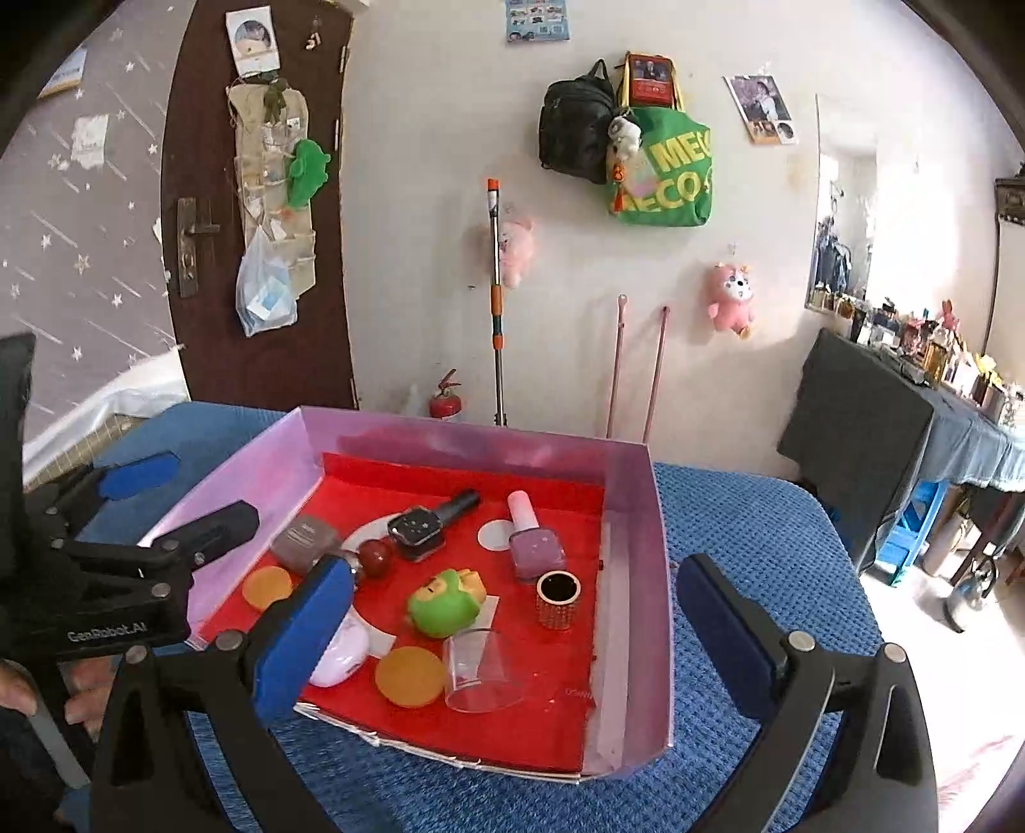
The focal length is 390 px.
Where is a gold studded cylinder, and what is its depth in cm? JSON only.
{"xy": [557, 588], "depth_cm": 22.5}
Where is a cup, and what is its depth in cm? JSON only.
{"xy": [471, 660], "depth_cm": 17.1}
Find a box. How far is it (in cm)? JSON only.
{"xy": [279, 470], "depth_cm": 31.2}
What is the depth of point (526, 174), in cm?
106.3
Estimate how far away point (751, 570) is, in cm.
25.8
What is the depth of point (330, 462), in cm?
33.9
